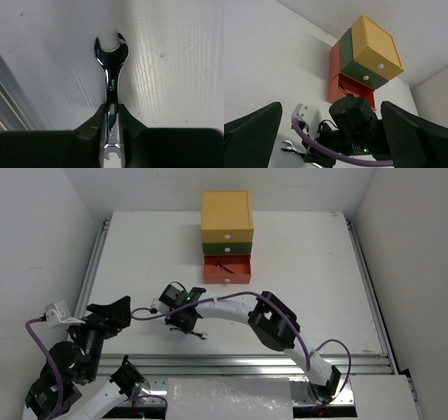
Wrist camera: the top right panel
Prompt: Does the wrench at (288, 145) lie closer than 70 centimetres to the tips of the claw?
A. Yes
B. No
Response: A. Yes

